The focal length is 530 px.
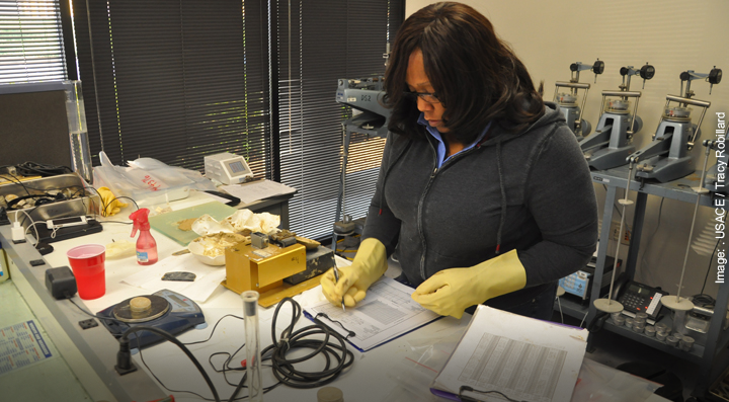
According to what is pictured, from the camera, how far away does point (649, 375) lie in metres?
2.21

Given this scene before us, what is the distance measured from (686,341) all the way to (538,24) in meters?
1.86

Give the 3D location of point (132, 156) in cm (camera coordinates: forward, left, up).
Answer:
(285, 125, 24)

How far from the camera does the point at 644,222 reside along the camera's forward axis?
9.44ft

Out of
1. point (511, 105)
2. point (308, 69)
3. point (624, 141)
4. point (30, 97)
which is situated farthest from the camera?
point (308, 69)

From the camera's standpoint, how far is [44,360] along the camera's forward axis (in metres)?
1.14

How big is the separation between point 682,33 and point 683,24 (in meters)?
0.04

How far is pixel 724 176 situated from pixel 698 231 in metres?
0.70

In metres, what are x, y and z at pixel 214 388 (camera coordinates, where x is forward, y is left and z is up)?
(0.91, 0.26, -0.32)

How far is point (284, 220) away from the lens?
103 inches

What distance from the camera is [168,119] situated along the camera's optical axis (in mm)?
2941

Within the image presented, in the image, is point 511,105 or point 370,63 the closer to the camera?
point 511,105

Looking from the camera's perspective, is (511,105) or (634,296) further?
(634,296)

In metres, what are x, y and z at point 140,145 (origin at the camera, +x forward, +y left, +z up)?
(2.86, 1.21, 0.30)

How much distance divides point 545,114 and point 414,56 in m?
0.34

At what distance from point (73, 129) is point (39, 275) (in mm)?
1103

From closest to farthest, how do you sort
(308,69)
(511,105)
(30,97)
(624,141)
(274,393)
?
(274,393)
(511,105)
(30,97)
(624,141)
(308,69)

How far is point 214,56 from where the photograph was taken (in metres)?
3.05

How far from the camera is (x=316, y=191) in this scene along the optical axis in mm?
3820

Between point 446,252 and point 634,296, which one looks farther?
point 634,296

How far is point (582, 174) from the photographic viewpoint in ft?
4.03

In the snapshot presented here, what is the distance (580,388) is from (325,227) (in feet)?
9.94

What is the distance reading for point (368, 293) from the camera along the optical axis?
1408 millimetres
